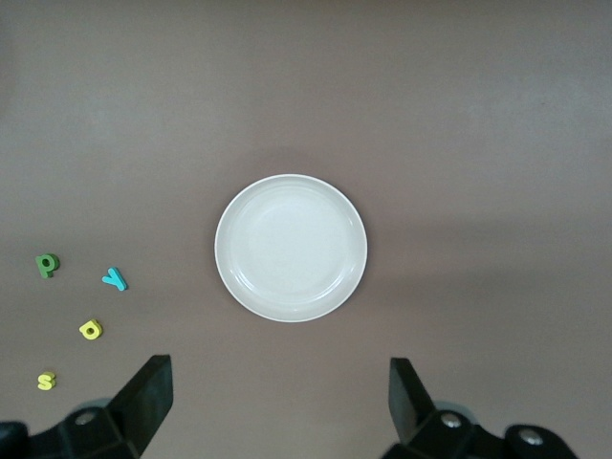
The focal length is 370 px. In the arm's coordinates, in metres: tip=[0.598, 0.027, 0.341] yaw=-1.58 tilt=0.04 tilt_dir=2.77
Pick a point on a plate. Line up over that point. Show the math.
Plate: pixel (292, 243)
Going straight down, the gripper lands at: (301, 236)
Error right in the image ≈ -0.013 m
Error up in the image ≈ -0.009 m
Image right, in the arm's axes = (cos(yaw), sin(yaw)) = (cos(-1.58), sin(-1.58)) = (-0.009, -1.000)
Image up, in the arm's axes = (-sin(yaw), cos(yaw)) = (1.000, -0.009)
Move = error right × image right + error up × image up = -0.013 × (-0.009, -1.000) + (-0.009) × (1.000, -0.009) = (-0.009, 0.013) m
New position = tip + move = (0.598, 0.027) + (-0.009, 0.013) = (0.589, 0.040) m
Distance to move = √((-0.009)² + 0.013²) = 0.016 m
Lined up to begin with (within 0.02 m)? 0.016 < 0.02, so yes
